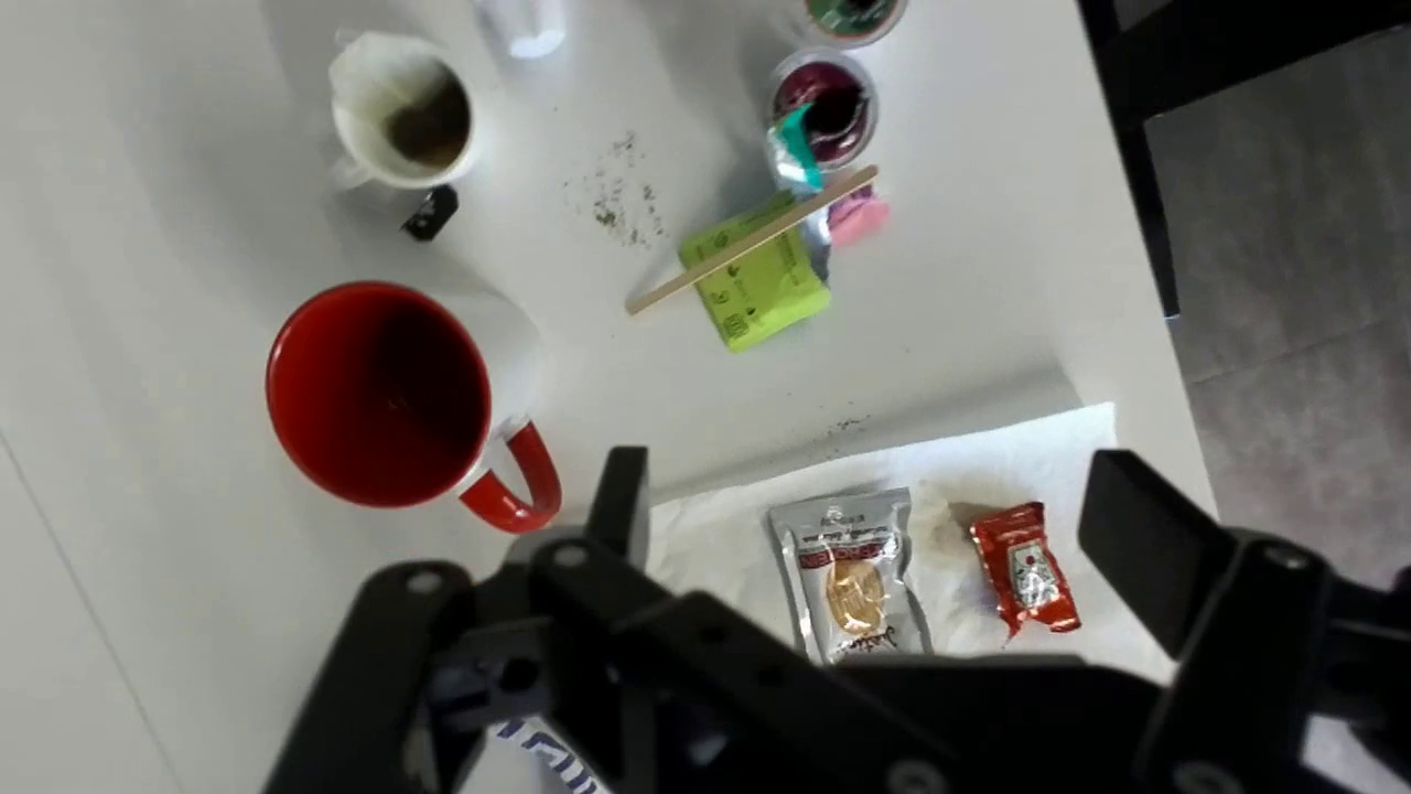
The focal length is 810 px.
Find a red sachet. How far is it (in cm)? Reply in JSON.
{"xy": [1016, 558], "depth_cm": 39.9}
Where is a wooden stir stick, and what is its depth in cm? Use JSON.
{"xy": [860, 178], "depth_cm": 34.8}
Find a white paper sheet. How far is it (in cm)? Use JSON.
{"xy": [1016, 464], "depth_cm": 40.2}
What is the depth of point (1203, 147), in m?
1.153
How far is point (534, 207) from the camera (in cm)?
39.9
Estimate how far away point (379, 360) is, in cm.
37.1
